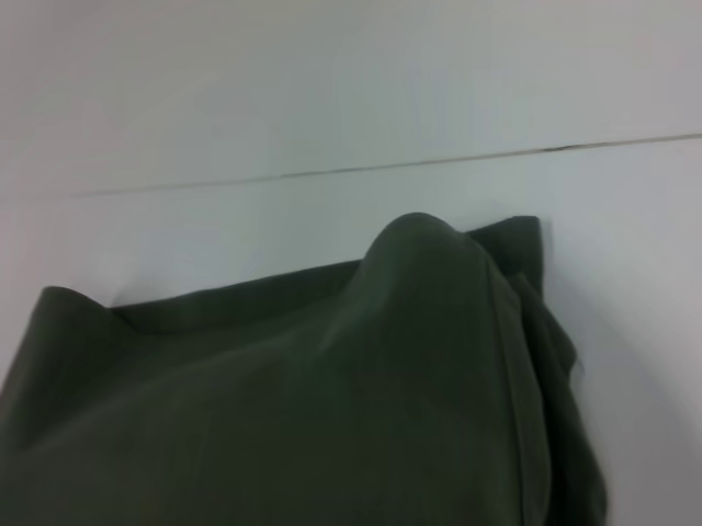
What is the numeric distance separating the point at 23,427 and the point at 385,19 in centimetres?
30.7

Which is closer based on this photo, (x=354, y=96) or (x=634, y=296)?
(x=634, y=296)

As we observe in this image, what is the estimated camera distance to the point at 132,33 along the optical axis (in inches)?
20.85

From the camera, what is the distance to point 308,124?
38.9cm

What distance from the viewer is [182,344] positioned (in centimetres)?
33.9

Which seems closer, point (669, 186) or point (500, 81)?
point (669, 186)

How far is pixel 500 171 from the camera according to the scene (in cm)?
31.7

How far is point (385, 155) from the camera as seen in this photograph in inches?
13.88

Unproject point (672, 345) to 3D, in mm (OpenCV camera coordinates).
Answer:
(115, 29, 245)

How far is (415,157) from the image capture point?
1.127 ft

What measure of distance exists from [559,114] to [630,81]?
0.113 ft

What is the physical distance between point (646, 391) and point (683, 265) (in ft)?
0.178

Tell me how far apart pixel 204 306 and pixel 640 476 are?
214 mm

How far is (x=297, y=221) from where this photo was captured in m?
0.350

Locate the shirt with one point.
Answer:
(308, 396)

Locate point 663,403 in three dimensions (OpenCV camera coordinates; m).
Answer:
(0.107, 0.049, 0.236)

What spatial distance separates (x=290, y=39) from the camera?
0.442 m

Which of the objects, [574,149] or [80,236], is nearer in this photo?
[574,149]
